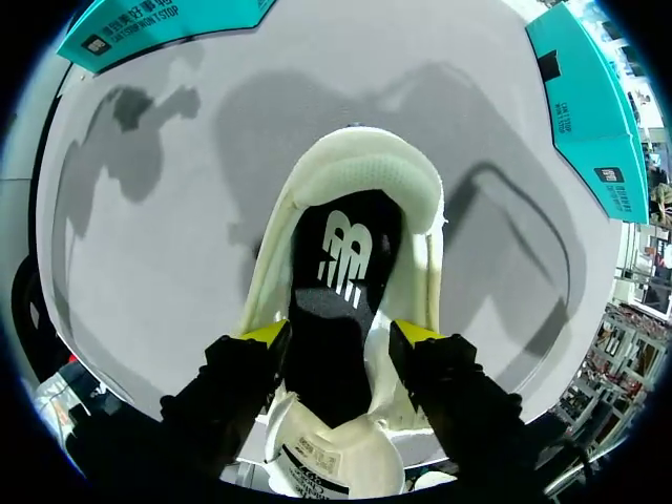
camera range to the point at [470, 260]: 7.4 inches.
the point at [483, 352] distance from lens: 8.3 inches.
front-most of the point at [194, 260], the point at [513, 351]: The point at [194, 260].
